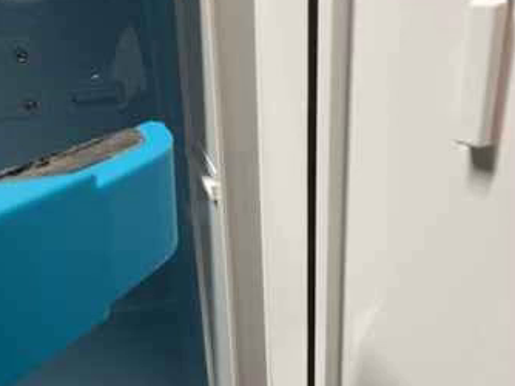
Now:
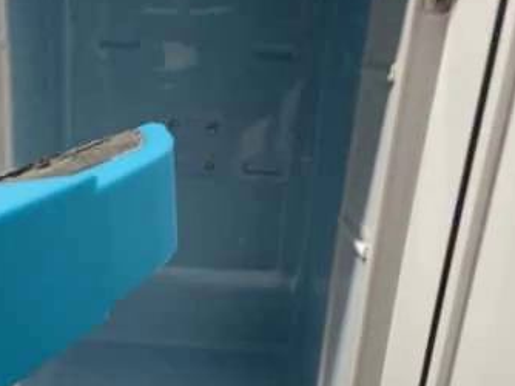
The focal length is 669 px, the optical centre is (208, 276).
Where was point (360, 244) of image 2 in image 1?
[208, 183]
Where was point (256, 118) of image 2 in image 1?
[72, 33]
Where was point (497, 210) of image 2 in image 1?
[360, 114]
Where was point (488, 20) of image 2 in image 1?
out of view
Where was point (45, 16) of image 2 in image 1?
out of view
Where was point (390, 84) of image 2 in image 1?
out of view
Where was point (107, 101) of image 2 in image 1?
out of view
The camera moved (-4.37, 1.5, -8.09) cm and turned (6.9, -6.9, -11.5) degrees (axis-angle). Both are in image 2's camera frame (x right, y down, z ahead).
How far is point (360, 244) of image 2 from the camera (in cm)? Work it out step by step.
In image 1: (208, 183)
Lens distortion: small
With the camera's turn undone = (208, 183) rotated by (-6.9, 6.9, 11.5) degrees = (299, 273)
Shift in x = 299 - 360 = -61 px
Pixels from centre = 299 - 208 = 91 px
Depth = (focal length * move right - pixels from centre * move ahead) / shift = (669 * (-4.37) - 91 * (-8.09)) / (-61) = (-2923.53 - (-736.19)) / (-61) = -2187.34 / (-61) = 35.9 cm
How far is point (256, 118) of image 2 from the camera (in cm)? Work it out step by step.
In image 1: (72, 33)
Lens distortion: small
With the camera's turn undone = (72, 33) rotated by (-6.9, 6.9, 11.5) degrees = (198, 110)
Shift in x = 198 - 256 = -58 px
Pixels from centre = 198 - 208 = -10 px
Depth = (focal length * move right - pixels from centre * move ahead) / shift = (669 * (-4.37) - (-10) * (-8.09)) / (-58) = (-2923.53 - 80.9) / (-58) = -3004.43 / (-58) = 51.8 cm
